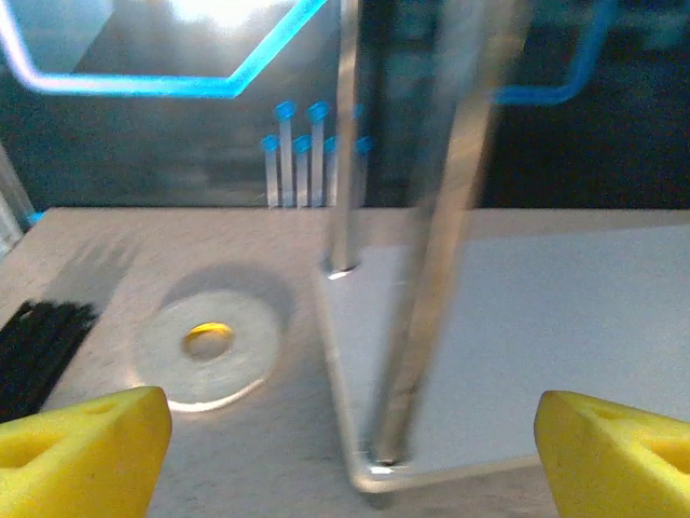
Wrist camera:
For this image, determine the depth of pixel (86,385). ~328 mm
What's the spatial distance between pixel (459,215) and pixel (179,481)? ~262 mm
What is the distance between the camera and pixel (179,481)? ~278 mm
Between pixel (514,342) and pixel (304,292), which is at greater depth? pixel (304,292)
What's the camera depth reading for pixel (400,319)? ~172 mm
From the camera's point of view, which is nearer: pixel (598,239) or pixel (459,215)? pixel (459,215)
